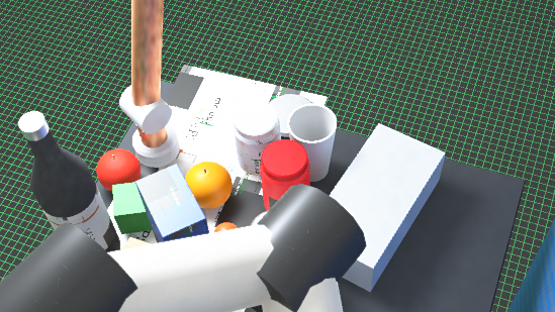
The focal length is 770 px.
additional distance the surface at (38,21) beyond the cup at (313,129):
117.0 cm.
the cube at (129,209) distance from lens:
109.3 cm.
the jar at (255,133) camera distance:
109.6 cm.
